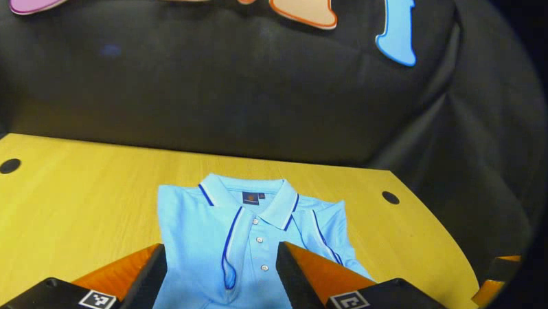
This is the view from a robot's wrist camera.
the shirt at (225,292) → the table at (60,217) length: 226 mm
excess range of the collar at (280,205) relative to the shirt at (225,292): 152 mm
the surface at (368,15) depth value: 337 mm
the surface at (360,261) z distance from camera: 264 mm
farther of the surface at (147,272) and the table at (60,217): the table at (60,217)
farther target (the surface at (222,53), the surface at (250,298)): the surface at (222,53)
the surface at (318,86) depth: 390 mm
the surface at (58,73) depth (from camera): 213 mm
